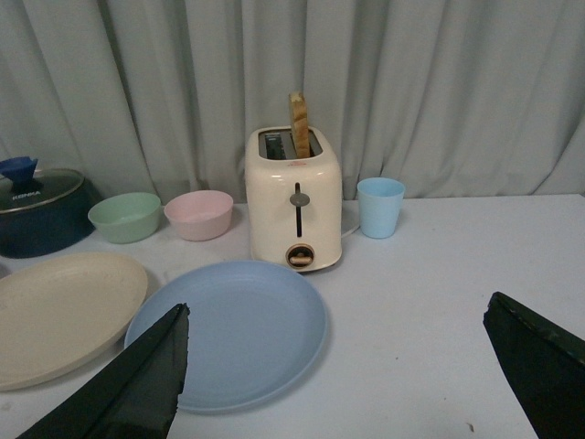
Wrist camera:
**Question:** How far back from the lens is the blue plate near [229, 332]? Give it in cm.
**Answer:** Somewhere near 43.1 cm.

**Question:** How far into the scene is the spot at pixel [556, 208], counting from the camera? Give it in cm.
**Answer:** The camera is 68.4 cm from the spot at pixel [556, 208].

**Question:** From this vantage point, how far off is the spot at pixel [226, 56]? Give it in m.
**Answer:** I'd estimate 0.552 m.

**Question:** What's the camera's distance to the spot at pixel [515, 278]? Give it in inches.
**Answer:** Roughly 20.2 in from the viewpoint.

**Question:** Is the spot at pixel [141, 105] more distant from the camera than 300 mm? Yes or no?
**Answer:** yes

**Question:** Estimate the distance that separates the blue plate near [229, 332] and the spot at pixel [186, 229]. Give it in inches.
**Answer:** It's about 8.8 in.

